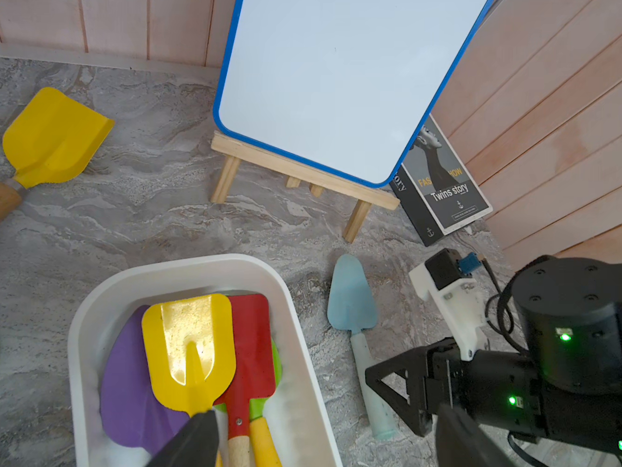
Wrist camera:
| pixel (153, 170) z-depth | 358 mm |
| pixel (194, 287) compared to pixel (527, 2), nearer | Pixel (194, 287) |
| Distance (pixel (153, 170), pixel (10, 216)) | 124 mm |
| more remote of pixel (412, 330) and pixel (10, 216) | Pixel (412, 330) |
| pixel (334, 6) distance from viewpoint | 269 mm |
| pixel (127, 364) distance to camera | 258 mm |
